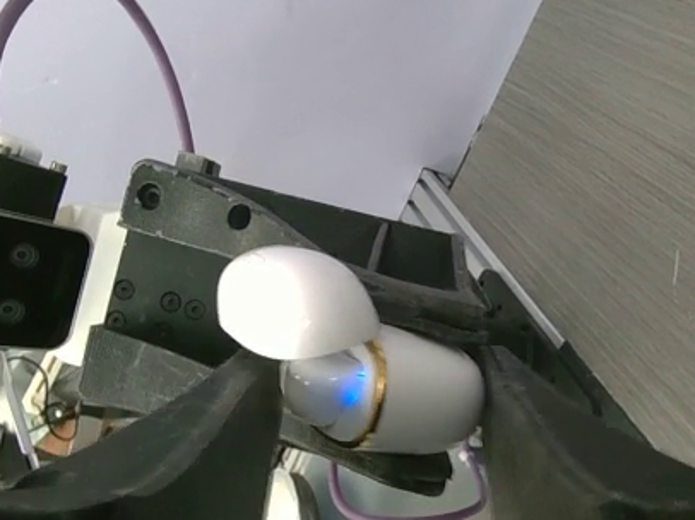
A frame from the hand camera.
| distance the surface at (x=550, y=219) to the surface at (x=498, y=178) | 9.7 centimetres |
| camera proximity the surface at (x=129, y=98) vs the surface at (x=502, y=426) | the surface at (x=502, y=426) |
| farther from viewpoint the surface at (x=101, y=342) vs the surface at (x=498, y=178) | the surface at (x=498, y=178) |
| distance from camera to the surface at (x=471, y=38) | 71.7 centimetres |
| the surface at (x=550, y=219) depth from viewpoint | 55.9 centimetres |
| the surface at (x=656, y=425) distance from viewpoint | 41.5 centimetres |
